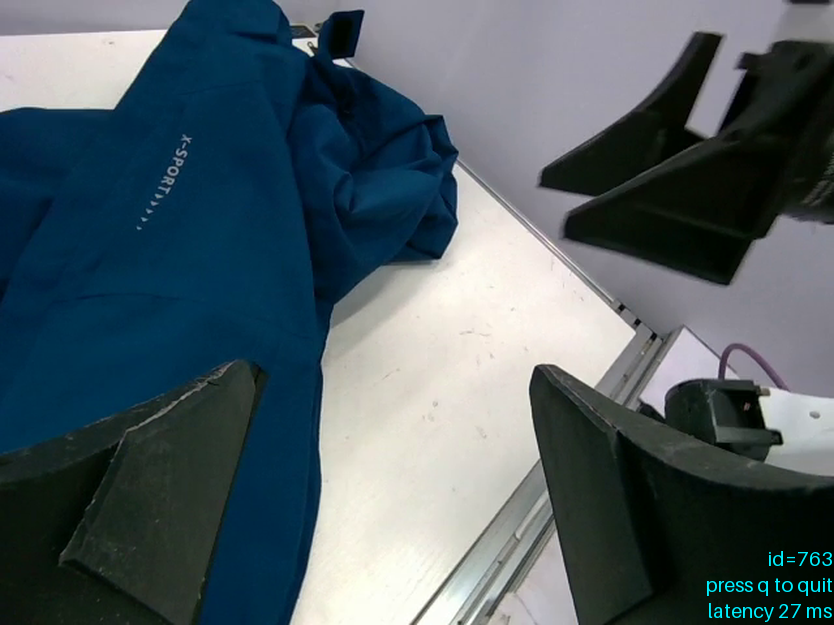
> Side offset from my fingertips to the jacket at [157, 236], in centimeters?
About 17.3 cm to the left, I think.
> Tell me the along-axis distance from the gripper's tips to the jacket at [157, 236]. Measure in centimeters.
Something like 19.0 cm.
